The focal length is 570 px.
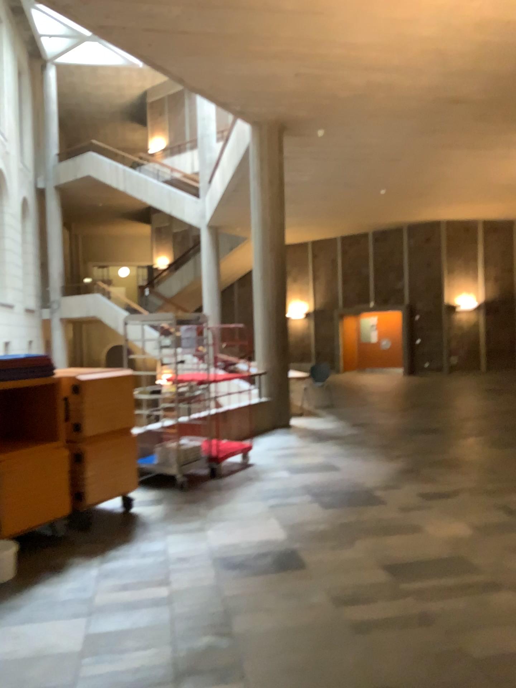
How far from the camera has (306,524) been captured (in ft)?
14.9

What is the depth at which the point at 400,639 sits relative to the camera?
2.84 metres

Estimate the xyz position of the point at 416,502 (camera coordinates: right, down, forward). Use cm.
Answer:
(136, 138, 488)

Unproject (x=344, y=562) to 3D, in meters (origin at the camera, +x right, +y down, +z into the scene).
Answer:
(0.57, 1.49, 3.83)

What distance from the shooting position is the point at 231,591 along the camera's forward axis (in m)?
3.44

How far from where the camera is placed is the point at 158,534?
442 centimetres

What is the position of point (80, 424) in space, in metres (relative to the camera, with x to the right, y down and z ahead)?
(-1.44, 0.67, 4.56)

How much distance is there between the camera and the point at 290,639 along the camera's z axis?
288cm

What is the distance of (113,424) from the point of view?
4852mm

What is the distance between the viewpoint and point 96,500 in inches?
184

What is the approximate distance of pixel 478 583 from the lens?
3.45 m

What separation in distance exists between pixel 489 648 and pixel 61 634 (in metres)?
2.17

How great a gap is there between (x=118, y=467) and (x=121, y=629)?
1.99 meters

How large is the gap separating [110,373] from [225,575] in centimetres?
196

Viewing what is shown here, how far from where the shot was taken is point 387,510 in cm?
474
